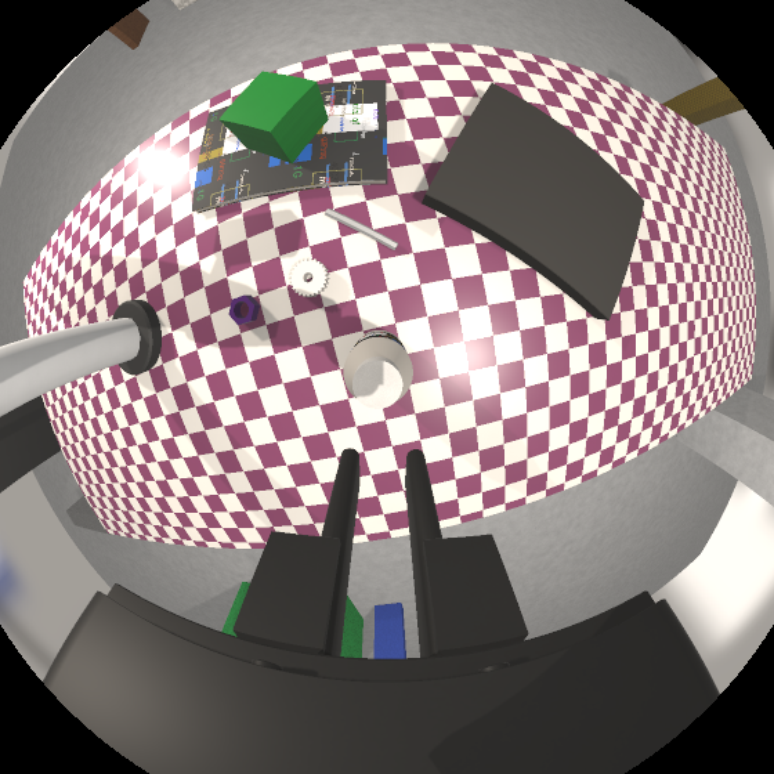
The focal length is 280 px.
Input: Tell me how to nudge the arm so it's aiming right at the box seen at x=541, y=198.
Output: right: 14.6 centimetres / up: 16.6 centimetres
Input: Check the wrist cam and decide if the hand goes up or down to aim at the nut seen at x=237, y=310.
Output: up
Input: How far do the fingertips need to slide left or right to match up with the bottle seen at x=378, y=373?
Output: left: 0.3 centimetres
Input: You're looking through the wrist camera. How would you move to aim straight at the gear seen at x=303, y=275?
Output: left: 7.1 centimetres / up: 8.1 centimetres
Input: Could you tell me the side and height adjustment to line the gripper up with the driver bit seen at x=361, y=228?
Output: left: 2.0 centimetres / up: 12.3 centimetres
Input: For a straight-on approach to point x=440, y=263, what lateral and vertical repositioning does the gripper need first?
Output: right: 5.1 centimetres / up: 9.2 centimetres
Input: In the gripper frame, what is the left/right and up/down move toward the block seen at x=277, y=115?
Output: left: 8.2 centimetres / up: 21.7 centimetres
